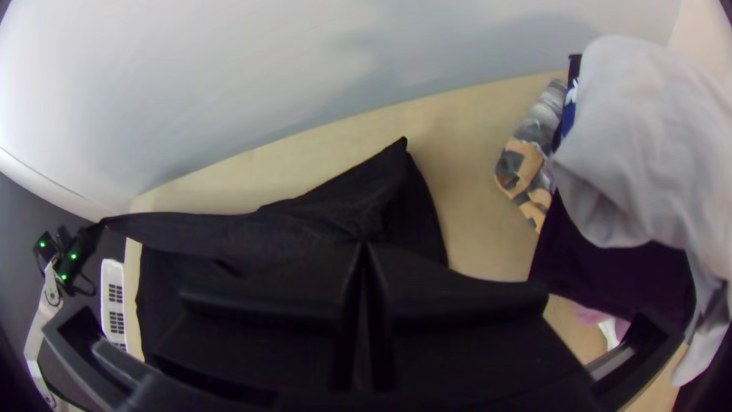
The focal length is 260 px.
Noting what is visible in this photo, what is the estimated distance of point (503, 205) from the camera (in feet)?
0.764

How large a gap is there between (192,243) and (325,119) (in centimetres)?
29.6

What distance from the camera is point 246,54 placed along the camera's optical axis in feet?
0.915

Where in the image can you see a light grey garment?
(648, 152)

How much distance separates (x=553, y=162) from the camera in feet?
0.331

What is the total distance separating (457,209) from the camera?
0.250 m

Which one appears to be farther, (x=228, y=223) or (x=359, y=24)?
(x=228, y=223)

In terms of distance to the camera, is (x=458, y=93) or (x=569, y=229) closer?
(x=569, y=229)

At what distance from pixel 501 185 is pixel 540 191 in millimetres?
44

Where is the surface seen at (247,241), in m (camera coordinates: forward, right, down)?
(0.296, -0.149, 0.083)

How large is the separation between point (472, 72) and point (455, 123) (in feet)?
0.387

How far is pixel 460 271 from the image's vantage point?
0.746 feet

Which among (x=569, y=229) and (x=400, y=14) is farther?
(x=400, y=14)

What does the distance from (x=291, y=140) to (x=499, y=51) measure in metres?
0.325

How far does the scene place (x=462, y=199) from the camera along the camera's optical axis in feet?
0.825

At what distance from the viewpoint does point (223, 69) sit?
29.3cm

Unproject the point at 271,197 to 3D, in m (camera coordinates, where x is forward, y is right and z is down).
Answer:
(0.345, -0.132, 0.032)

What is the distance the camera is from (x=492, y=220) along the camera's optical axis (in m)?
0.232
